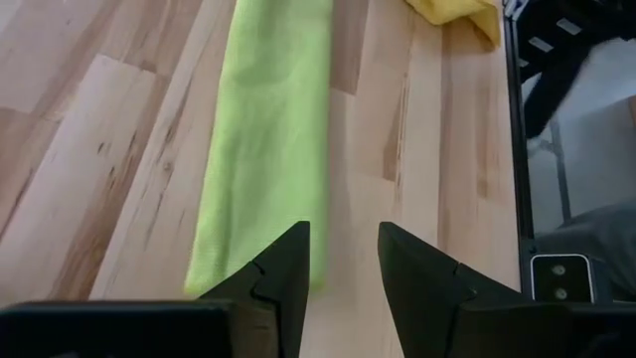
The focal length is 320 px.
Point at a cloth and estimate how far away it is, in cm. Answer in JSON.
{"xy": [265, 184], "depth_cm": 21.4}
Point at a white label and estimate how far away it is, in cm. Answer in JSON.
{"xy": [570, 28], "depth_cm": 49.9}
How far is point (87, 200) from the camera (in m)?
0.17
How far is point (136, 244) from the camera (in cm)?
17.7
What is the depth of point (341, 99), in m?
0.26
